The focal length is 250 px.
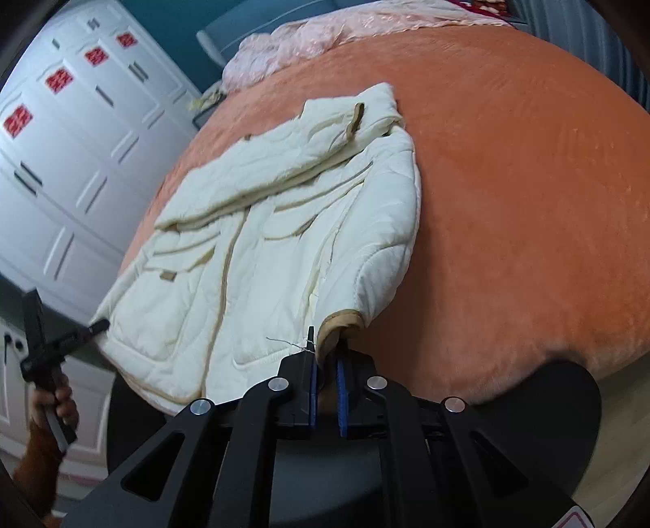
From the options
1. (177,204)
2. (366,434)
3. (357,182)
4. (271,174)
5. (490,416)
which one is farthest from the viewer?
(177,204)

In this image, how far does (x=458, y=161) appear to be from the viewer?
25.0 centimetres

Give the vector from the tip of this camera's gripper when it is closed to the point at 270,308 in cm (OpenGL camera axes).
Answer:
(-4.6, 0.8, -7.1)

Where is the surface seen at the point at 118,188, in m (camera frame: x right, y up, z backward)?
(-1.206, 0.493, -1.036)

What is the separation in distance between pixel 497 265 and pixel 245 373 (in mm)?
226

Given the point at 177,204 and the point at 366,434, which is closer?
the point at 366,434

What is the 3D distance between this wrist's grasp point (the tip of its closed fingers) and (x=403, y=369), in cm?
8.7

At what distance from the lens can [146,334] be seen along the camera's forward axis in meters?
0.26

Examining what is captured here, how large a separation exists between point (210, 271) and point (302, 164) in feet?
0.56

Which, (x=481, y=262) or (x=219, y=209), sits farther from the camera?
(x=219, y=209)

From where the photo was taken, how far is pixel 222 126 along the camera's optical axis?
811 mm

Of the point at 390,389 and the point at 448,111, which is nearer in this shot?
the point at 390,389

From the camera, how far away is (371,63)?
1.813ft

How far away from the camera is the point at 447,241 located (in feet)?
0.70

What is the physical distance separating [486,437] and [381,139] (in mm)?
283

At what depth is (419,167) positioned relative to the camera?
27.1 cm

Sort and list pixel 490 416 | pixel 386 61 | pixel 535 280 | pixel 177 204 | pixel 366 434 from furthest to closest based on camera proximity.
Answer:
pixel 386 61 > pixel 177 204 > pixel 535 280 > pixel 490 416 > pixel 366 434

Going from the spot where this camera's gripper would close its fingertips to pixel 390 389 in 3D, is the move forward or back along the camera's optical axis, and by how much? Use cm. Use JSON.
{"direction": "back", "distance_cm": 6.0}

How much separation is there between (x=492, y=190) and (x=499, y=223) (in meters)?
0.04

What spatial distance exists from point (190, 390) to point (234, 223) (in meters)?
0.21

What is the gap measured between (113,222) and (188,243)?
121.4 cm

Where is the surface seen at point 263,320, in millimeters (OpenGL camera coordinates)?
(-50, -39, -197)

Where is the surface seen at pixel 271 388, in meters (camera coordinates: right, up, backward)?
(-0.016, -0.035, -0.069)

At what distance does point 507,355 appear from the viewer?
143 millimetres

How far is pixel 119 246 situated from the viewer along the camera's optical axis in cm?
104.9

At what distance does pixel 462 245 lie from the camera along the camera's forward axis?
8.03 inches

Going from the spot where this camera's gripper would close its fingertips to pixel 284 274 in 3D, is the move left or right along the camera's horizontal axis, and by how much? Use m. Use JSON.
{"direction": "left", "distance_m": 0.036}
